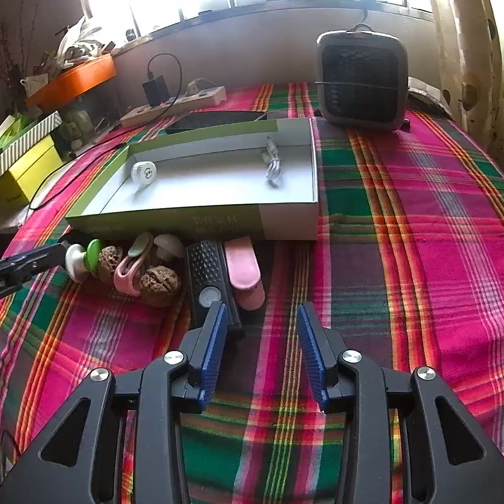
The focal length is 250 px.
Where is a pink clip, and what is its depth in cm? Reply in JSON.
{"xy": [239, 252], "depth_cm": 15.8}
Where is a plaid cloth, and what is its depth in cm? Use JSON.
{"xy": [431, 263], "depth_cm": 15.1}
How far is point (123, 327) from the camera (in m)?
0.157
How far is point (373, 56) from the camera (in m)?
0.210
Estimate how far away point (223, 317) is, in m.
0.109
